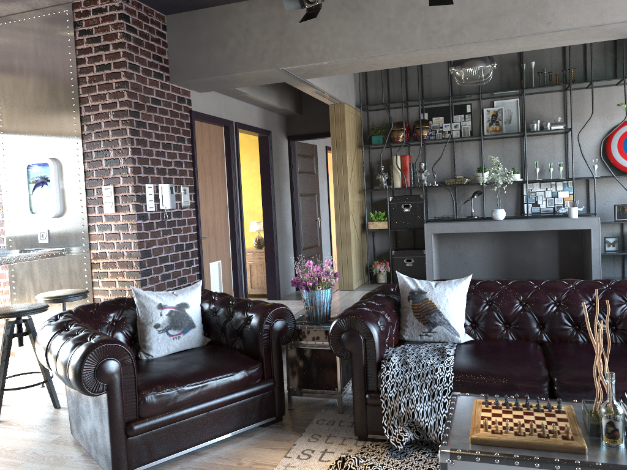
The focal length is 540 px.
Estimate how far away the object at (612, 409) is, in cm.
211.3
